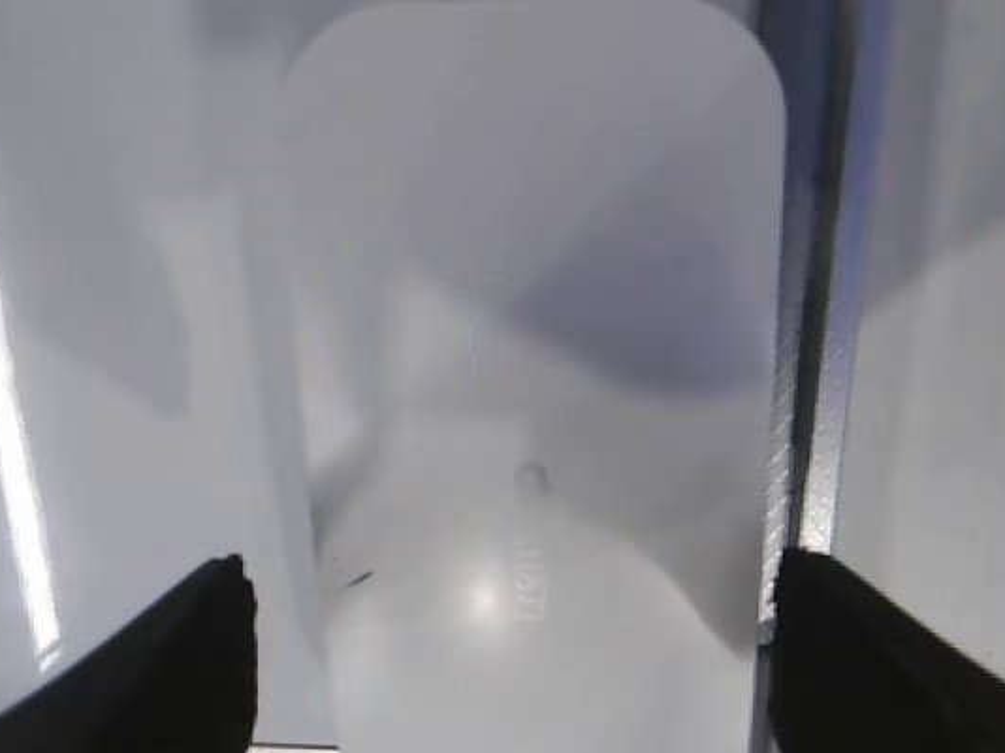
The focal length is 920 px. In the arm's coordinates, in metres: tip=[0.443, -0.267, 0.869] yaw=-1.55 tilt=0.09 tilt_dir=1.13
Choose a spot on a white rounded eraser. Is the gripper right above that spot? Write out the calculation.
White rounded eraser: pixel (533, 433)
Going straight down, the gripper lands at: (512, 581)
Offset right in the image ≈ 0.002 m
Offset up in the image ≈ 0.021 m
Image right, in the arm's axes = (cos(yaw), sin(yaw)) = (cos(-1.55), sin(-1.55)) = (0.021, -1.000)
Image up, in the arm's axes = (-sin(yaw), cos(yaw)) = (1.000, 0.021)
Move = offset right × image right + offset up × image up = 0.002 × (0.021, -1.000) + 0.021 × (1.000, 0.021) = (0.021, -0.002) m
New position = tip + move = (0.443, -0.267) + (0.021, -0.002) = (0.464, -0.269) m
Length of the move = √(0.021² + (-0.002)²) = 0.021 m
Lined up (within 0.02 m)? 0.021 ≥ 0.02, so no
